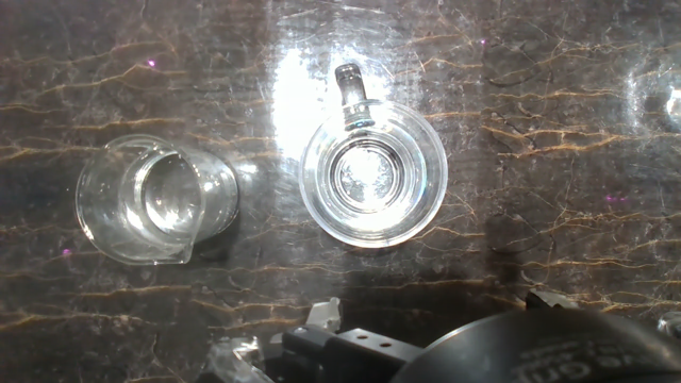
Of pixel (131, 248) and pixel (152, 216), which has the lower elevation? pixel (152, 216)
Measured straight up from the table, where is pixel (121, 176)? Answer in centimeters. 6.4cm
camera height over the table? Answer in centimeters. 42.4cm
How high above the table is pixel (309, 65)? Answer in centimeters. 0.0cm
